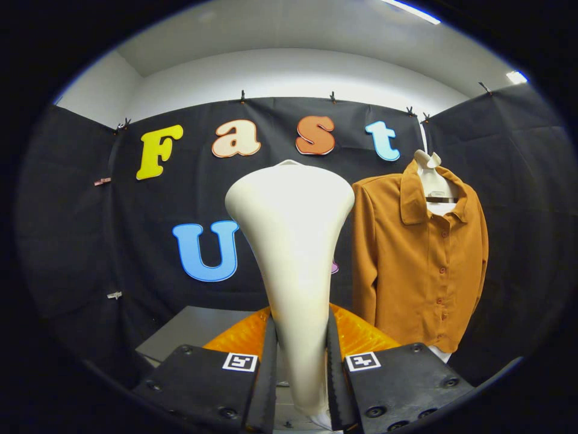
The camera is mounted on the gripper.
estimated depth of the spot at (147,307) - 31.0 inches
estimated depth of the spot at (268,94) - 36.3 inches
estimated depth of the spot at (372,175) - 38.6 inches
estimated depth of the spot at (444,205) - 14.6 inches
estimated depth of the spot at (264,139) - 35.4 inches
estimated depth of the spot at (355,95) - 39.6 inches
